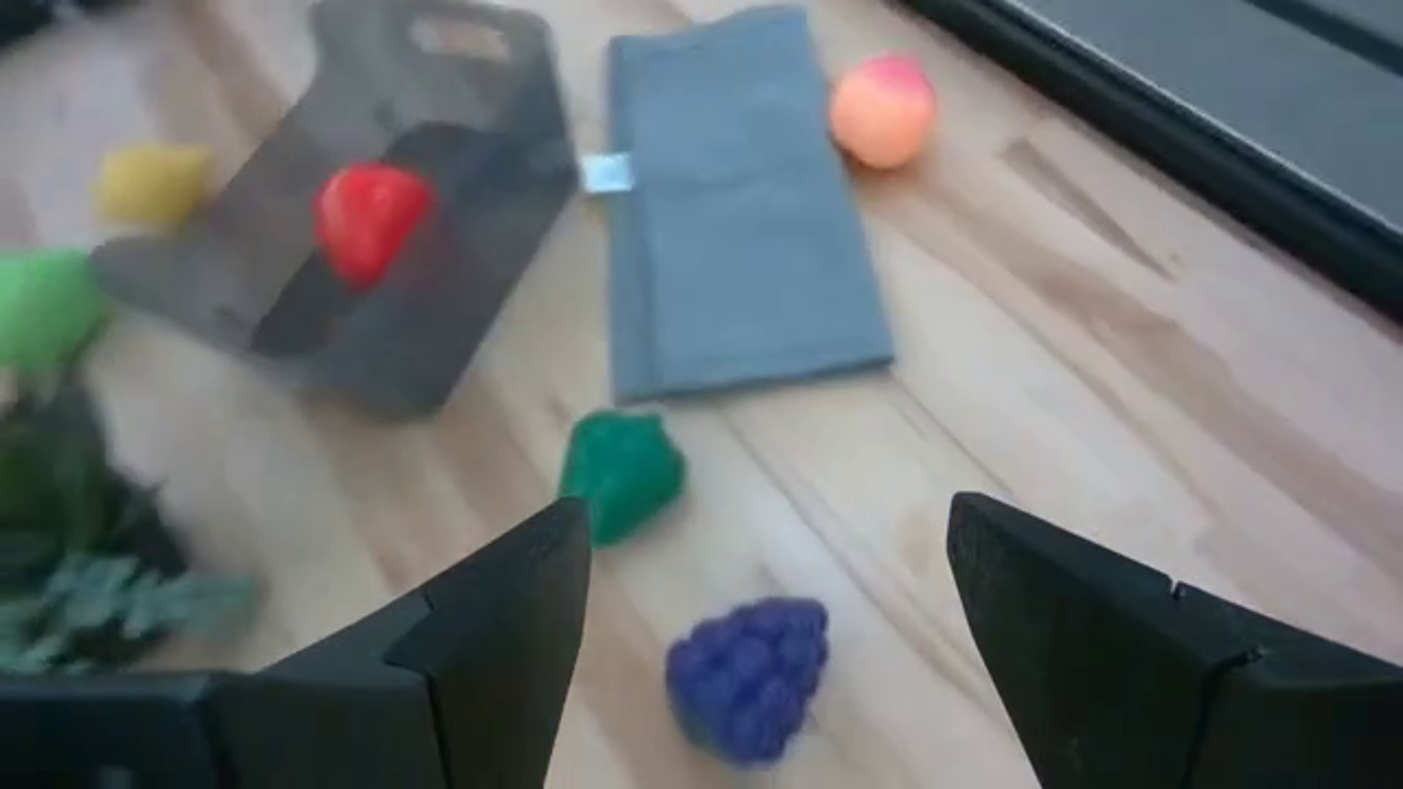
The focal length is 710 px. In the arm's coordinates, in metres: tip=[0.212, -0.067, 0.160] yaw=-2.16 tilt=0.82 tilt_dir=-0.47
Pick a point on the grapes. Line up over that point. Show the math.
Grapes: at (748, 673)
Going straight down, the gripper lands at: (787, 640)
Error right in the picture ≈ -0.013 m
Error up in the picture ≈ -0.011 m
Picture right, in the arm's axes = (cos(yaw), sin(yaw)) = (cos(-2.16), sin(-2.16)) = (-0.556, -0.831)
Picture up, in the arm's axes = (-sin(yaw), cos(yaw)) = (0.831, -0.556)
Move = error right · picture right + error up · picture up = -0.013 · (-0.556, -0.831) + (-0.011) · (0.831, -0.556) = (-0.002, 0.017) m
New position = tip + move = (0.212, -0.067) + (-0.002, 0.017) = (0.210, -0.050) m
Length of the move = √((-0.002)² + 0.017²) = 0.017 m
Lined up before moving (within 0.02 m)? 0.017 < 0.02, so yes
